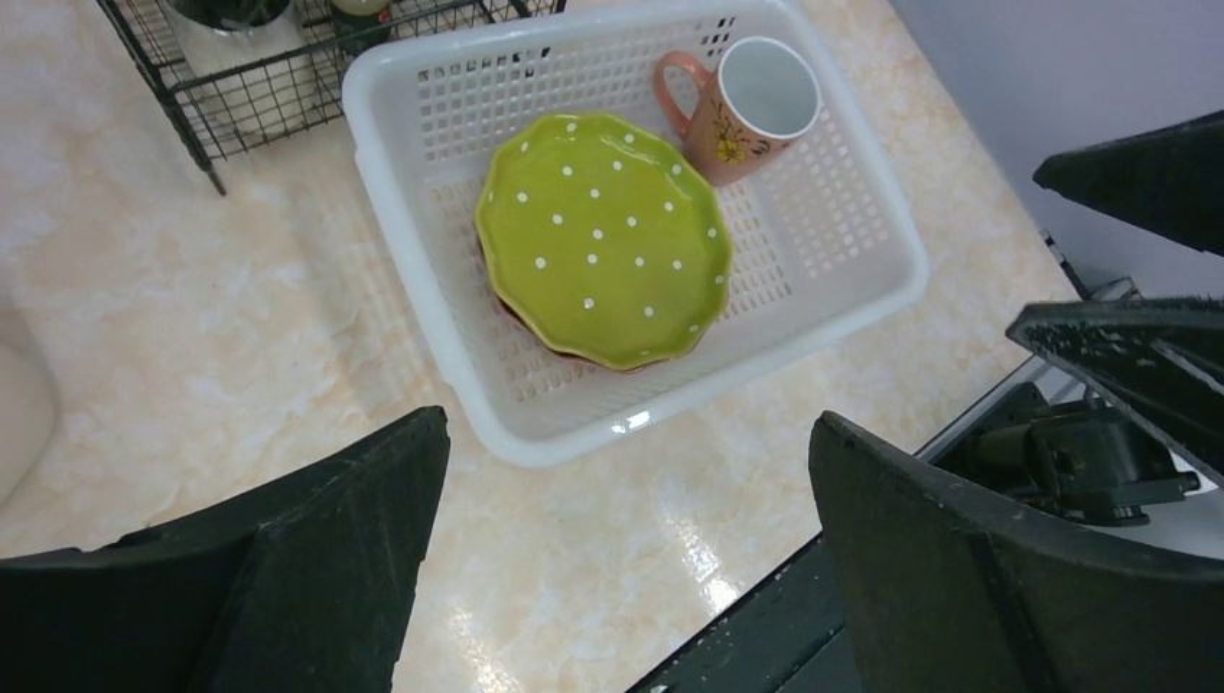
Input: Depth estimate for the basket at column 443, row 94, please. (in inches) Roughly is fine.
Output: 16
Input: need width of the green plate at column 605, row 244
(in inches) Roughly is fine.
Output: 8
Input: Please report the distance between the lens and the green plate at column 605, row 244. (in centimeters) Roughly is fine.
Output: 46
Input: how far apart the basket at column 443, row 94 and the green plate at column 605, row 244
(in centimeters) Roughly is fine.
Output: 15
